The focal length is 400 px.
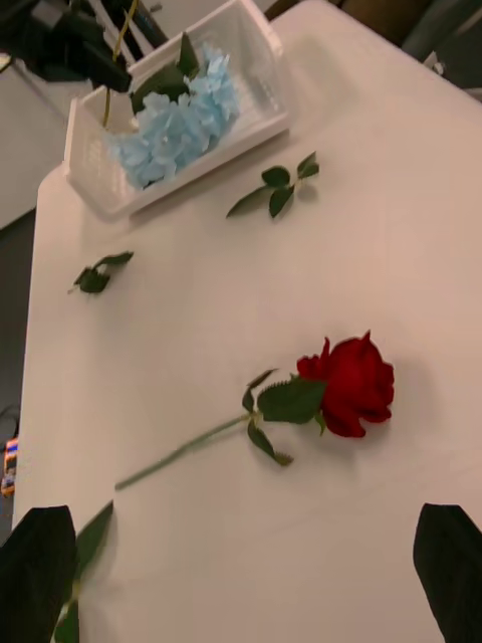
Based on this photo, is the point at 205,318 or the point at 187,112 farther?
the point at 187,112

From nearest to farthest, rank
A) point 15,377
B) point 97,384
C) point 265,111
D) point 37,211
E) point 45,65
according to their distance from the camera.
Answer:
1. point 45,65
2. point 97,384
3. point 265,111
4. point 37,211
5. point 15,377

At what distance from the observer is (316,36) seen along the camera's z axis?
2.349 feet

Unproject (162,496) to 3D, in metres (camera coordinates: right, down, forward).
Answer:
(-0.076, 0.179, 0.404)

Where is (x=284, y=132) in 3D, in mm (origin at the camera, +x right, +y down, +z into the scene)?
(76, -299, 615)

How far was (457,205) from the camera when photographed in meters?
0.421

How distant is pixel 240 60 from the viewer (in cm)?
72.6

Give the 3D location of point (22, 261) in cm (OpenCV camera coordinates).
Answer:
(-130.6, -37.5, 240.1)

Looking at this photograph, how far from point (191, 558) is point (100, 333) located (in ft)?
1.080

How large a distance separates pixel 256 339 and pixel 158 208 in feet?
1.107

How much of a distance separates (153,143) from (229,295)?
268 mm

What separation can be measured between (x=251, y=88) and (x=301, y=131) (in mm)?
171

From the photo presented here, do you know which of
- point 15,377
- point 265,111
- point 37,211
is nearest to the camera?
point 265,111

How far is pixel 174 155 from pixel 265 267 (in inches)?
9.64

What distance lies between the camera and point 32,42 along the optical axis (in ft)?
1.272

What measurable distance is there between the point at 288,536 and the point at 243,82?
73.0cm

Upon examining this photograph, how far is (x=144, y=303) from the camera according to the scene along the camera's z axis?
1.839 ft

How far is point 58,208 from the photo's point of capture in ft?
2.698

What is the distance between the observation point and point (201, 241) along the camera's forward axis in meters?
0.573

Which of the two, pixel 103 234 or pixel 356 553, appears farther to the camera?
pixel 103 234

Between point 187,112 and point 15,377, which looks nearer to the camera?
point 187,112

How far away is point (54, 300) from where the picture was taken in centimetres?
66.2

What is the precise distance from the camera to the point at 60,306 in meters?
0.645
